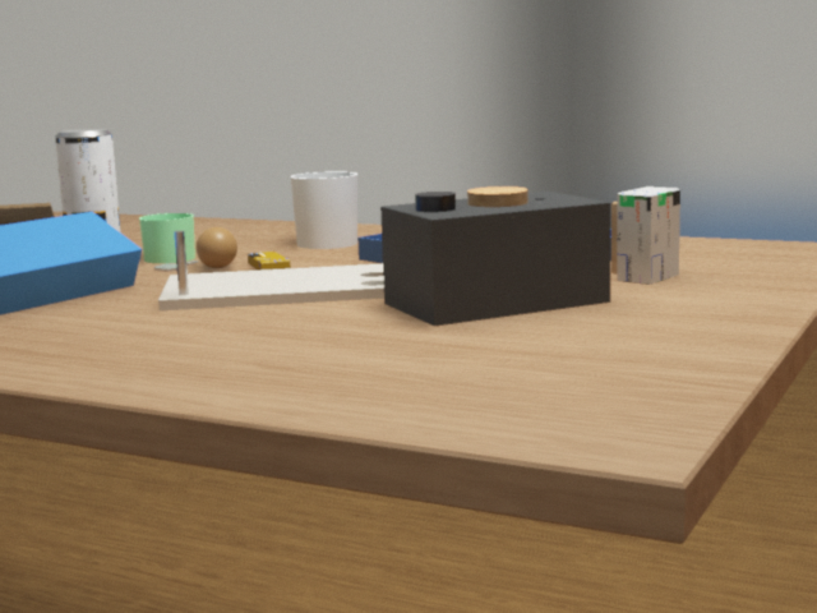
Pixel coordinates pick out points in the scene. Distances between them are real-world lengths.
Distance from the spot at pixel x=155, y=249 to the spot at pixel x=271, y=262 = 6 inches
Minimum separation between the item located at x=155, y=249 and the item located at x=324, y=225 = 4 inches
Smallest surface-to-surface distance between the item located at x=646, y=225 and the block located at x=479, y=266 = 2 inches
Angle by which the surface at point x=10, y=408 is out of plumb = 0 deg
